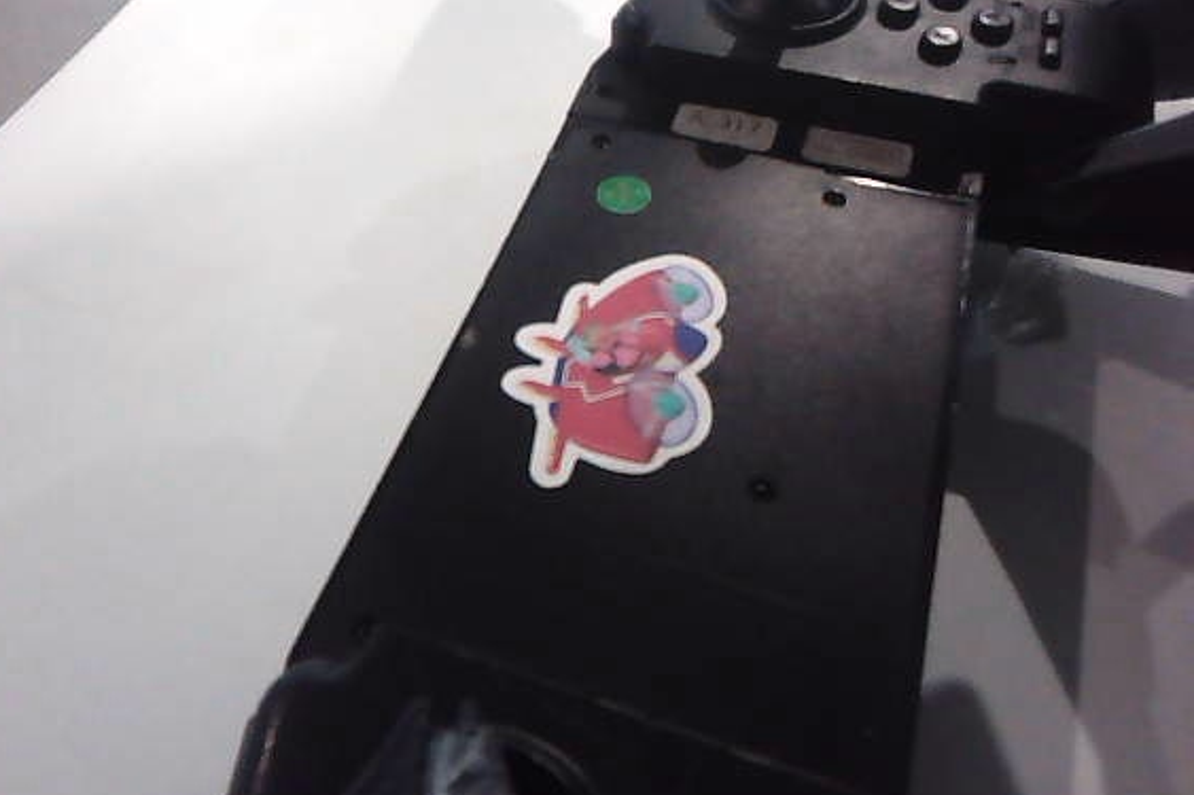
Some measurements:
The real-world width of the red sticker is close to 34 mm.
Judging by eye, the red sticker is 158 mm from the camera.
